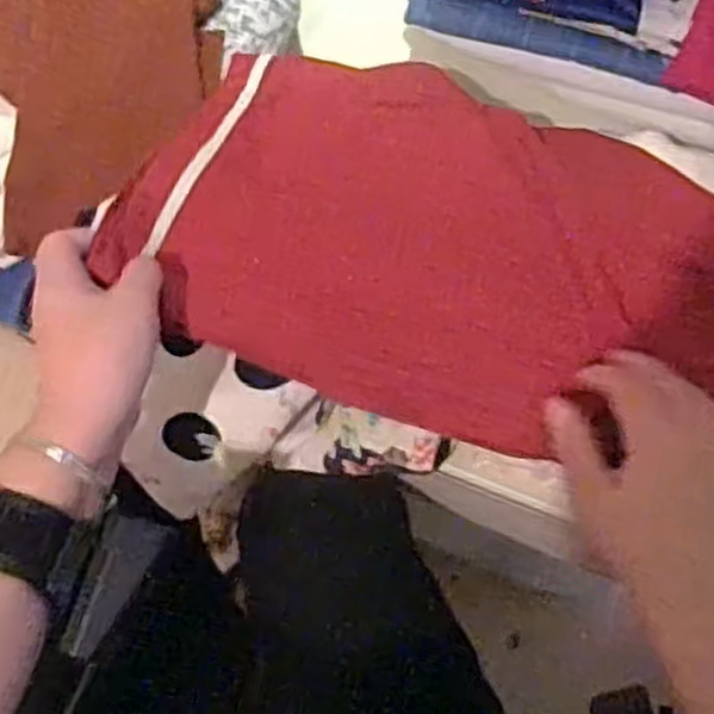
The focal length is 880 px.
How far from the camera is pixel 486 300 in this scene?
21.50 inches

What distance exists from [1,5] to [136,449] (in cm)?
32.5

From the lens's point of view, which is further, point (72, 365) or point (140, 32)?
point (140, 32)

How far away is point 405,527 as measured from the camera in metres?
0.680

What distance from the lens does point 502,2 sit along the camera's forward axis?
584 millimetres

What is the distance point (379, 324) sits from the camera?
551mm

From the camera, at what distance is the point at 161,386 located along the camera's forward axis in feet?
1.922

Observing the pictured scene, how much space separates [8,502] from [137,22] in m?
0.358

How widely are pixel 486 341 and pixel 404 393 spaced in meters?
0.061

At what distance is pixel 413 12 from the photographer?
61.2cm

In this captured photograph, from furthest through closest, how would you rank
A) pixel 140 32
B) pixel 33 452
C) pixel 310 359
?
pixel 140 32 → pixel 310 359 → pixel 33 452

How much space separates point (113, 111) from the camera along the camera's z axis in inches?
24.19

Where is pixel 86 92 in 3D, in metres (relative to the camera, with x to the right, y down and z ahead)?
(-0.190, -0.186, 0.609)

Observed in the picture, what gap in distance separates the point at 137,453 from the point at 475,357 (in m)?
0.228

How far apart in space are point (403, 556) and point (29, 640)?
1.054 feet

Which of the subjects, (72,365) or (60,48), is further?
(60,48)

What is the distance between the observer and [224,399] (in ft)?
1.806

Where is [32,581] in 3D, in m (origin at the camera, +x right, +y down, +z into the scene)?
(-0.153, 0.106, 0.419)

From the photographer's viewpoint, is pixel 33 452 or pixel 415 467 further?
pixel 415 467

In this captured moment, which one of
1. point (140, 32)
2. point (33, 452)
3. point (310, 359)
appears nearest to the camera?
point (33, 452)

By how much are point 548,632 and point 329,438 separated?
8.18 inches

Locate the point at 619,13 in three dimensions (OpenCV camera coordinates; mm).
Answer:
(171, -224, 565)

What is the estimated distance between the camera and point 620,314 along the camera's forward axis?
1.710 feet
